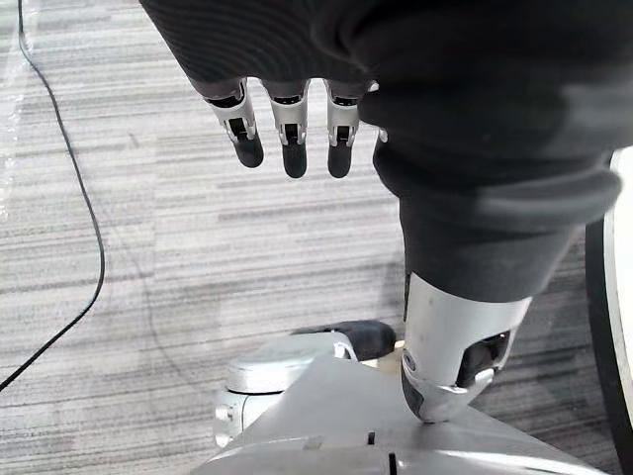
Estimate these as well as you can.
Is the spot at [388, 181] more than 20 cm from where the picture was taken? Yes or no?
no

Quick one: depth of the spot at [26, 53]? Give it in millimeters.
About 639 mm.

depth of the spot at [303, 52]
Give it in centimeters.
7.8 cm from the camera.

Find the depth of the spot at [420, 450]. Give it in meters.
I'd say 0.087 m.

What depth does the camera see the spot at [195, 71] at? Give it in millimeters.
About 96 mm from the camera.

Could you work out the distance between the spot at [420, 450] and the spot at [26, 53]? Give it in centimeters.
Roughly 100.2 cm in a straight line.

